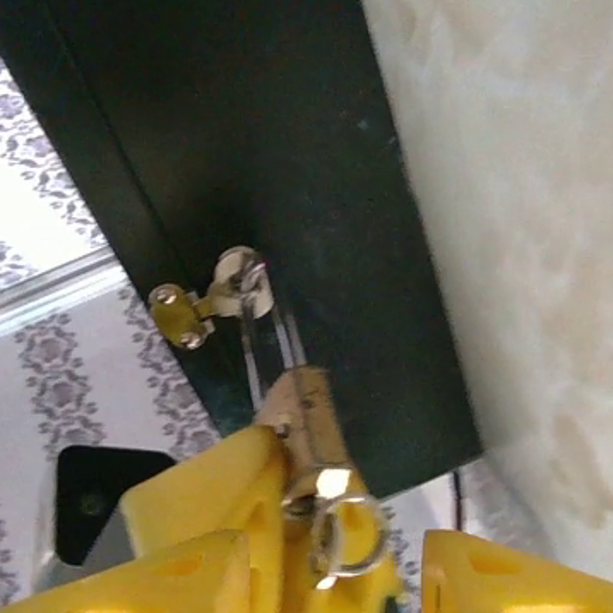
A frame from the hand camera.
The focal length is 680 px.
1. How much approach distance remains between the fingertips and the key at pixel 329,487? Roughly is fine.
about 4 cm
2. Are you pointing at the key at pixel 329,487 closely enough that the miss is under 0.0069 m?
no
